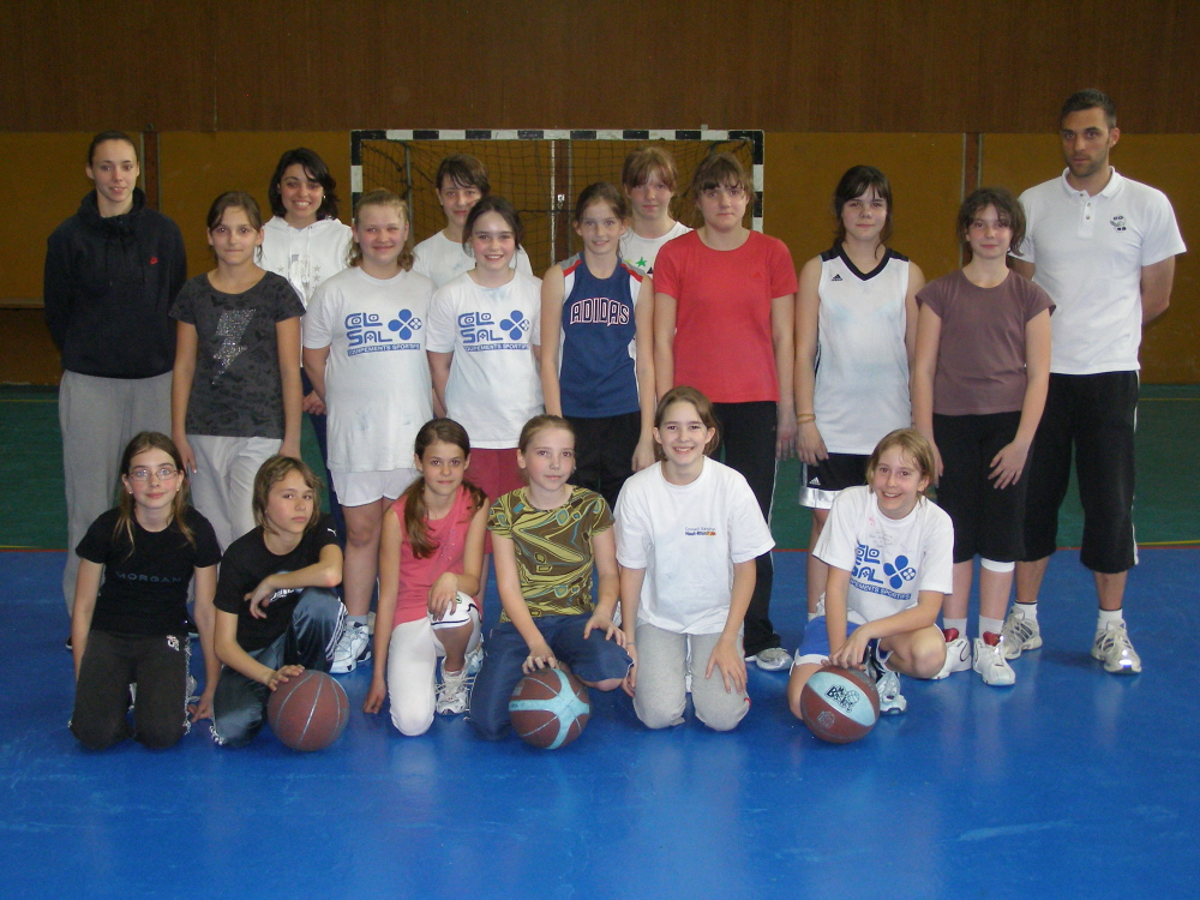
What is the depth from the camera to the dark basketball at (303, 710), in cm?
325.0
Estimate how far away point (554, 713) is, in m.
3.285
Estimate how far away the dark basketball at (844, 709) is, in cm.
329.3
